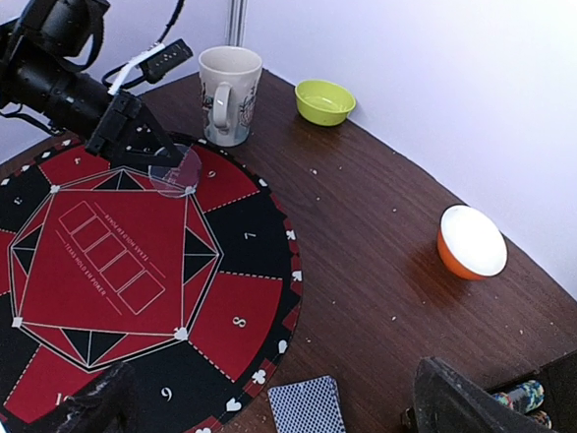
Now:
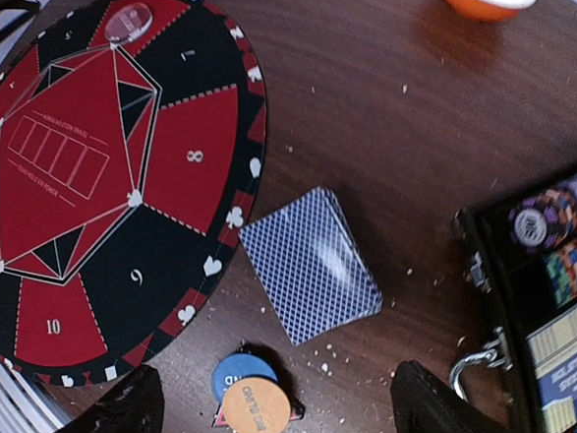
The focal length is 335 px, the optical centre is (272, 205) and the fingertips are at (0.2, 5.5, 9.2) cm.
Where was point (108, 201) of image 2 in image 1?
[156, 325]
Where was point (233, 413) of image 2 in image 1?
out of view
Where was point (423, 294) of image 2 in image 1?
out of view
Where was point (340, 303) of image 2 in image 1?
out of view
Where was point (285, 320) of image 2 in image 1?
out of view
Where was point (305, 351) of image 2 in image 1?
out of view
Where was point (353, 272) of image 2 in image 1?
out of view
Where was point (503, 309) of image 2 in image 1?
out of view
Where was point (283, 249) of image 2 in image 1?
[297, 411]
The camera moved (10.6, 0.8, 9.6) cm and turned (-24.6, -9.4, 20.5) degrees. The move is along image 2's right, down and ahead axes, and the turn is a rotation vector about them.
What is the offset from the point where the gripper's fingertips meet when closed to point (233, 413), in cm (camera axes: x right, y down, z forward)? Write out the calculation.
Same point in image 1: out of view, so can't triangulate
Depth by eye ≈ 20.1 cm
Right of the camera ≈ -2.7 cm
Down from the camera ≈ 14.4 cm
From the fingertips = (right, down, depth) - fingertips = (-2.7, 14.4, 20.1) - (0.2, 5.5, 9.2) = (-2.9, 8.9, 10.9) cm
Between the fingers? no
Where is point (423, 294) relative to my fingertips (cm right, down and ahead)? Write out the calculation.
Same point in image 1: out of view, so can't triangulate
Depth by eye ≈ 21.6 cm
Right of the camera ≈ 10.8 cm
Down from the camera ≈ 6.3 cm
From the fingertips = (right, down, depth) - fingertips = (10.8, 6.3, 21.6) - (0.2, 5.5, 9.2) = (10.6, 0.8, 12.4) cm
Between the fingers? no
